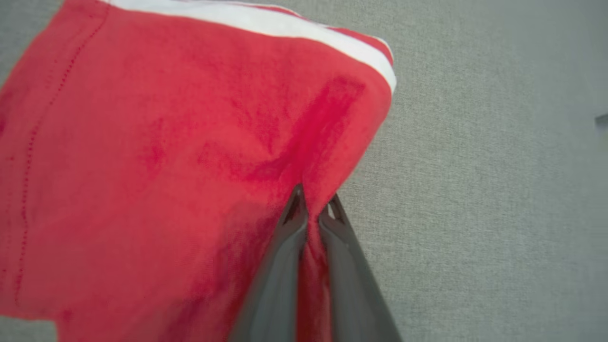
Does the surface at (400,101) sit beyond the 4 inches mark from the camera? Answer in JSON. -> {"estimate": true}
Distance, the surface at (406,126) to the surface at (467,74)? Use inches. Answer in JSON. -> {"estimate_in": 3.3}
the depth at the surface at (372,193)? Use inches. Answer in JSON. -> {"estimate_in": 6.0}
What's the distance from my viewpoint to the surface at (406,126)? Use inches. Answer in JSON. -> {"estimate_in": 6.6}
Range to the surface at (467,74)? Use inches. Answer in JSON. -> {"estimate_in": 7.6}
what is distance of the surface at (422,240) to the camera
Use inches. Answer in JSON. -> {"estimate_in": 6.0}
What's the depth to the surface at (407,204)? Use inches. Answer in JSON. -> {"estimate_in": 6.1}
Guess how far the surface at (414,268) is from the lens. Use inches. Answer in JSON. -> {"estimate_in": 5.9}
